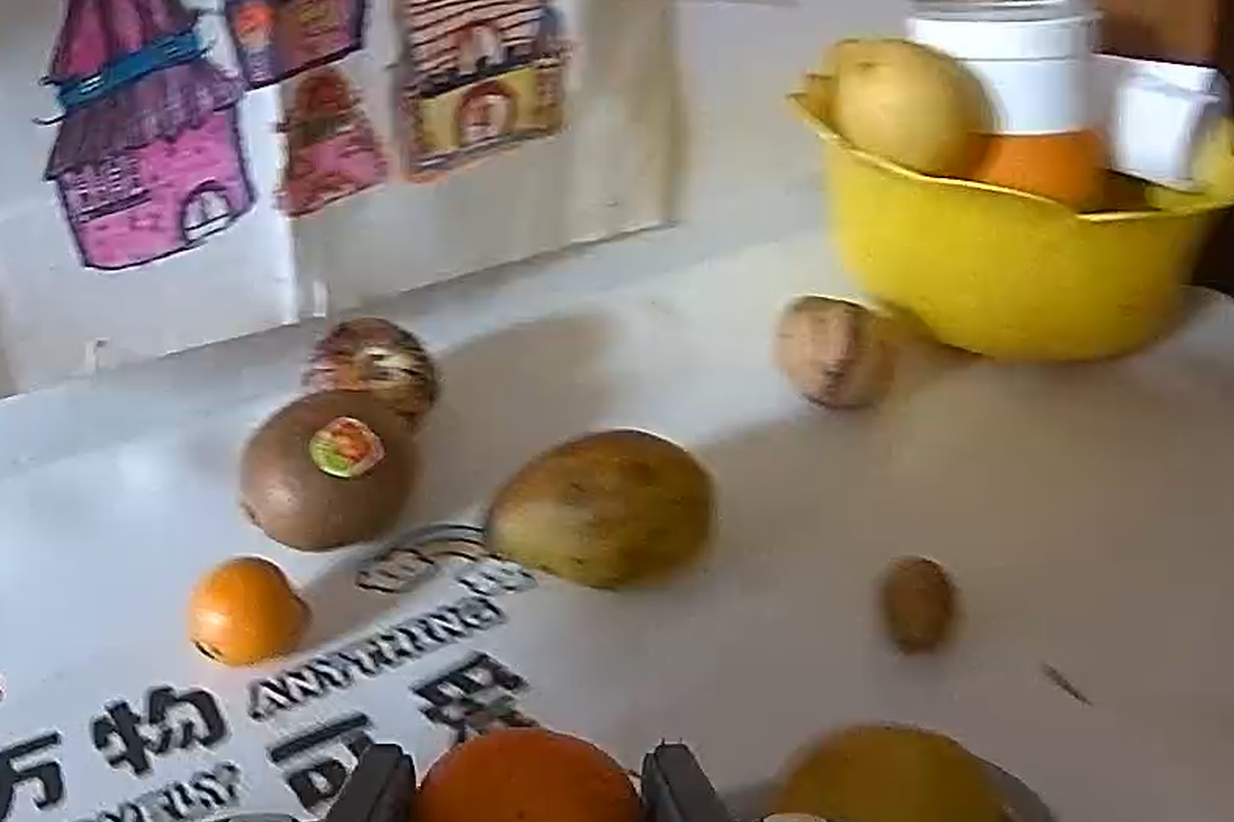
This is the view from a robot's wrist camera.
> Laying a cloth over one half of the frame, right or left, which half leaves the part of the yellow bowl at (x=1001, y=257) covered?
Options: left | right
right
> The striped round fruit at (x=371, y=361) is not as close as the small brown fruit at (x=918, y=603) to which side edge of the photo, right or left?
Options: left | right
right
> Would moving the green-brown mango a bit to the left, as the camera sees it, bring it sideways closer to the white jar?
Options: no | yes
no
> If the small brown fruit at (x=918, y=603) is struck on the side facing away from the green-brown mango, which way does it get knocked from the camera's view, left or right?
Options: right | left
left
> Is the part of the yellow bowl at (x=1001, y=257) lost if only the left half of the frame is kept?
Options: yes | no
yes
